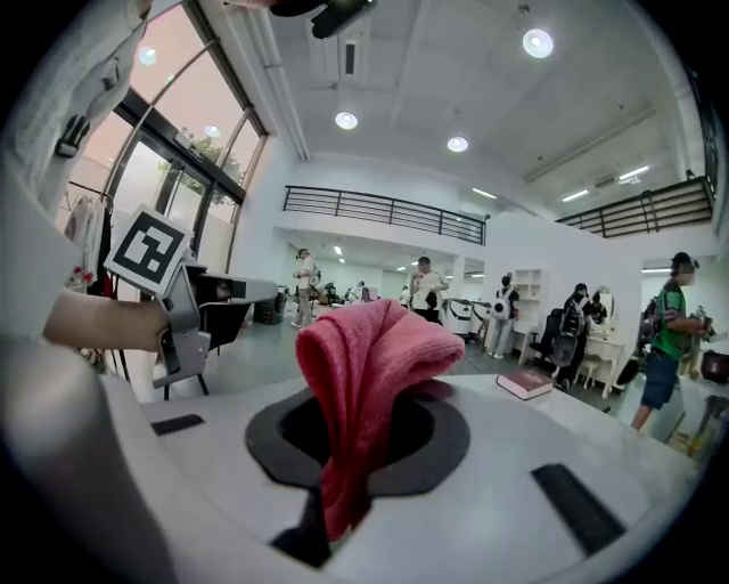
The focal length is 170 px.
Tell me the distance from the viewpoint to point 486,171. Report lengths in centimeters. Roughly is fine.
409 centimeters
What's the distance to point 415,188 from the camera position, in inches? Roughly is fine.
172 inches
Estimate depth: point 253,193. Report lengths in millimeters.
2960 millimeters
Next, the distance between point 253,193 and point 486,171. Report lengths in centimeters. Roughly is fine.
627 centimeters
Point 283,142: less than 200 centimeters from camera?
No
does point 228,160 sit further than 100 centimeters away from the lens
Yes
